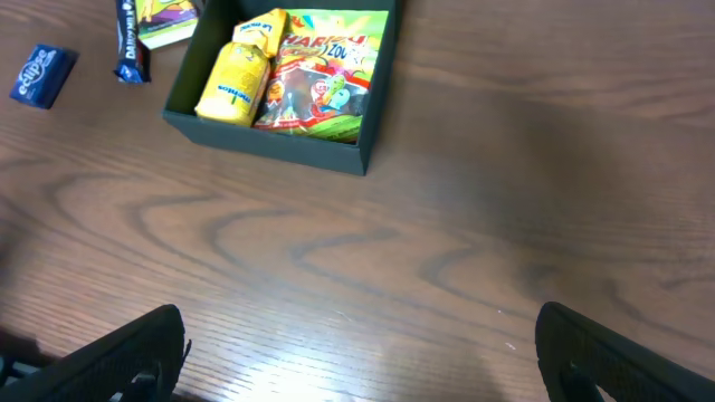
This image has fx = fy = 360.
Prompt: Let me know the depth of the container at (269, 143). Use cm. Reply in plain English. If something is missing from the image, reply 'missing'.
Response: Depth: 36.3 centimetres.

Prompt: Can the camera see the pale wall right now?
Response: No

